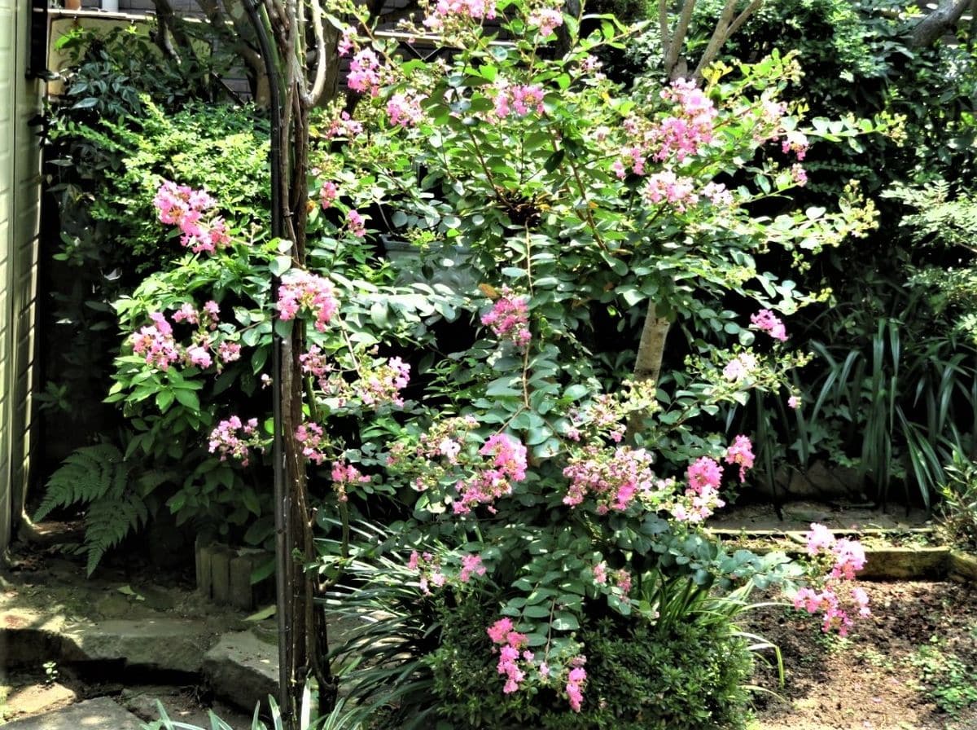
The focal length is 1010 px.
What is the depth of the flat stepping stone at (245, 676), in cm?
331.8
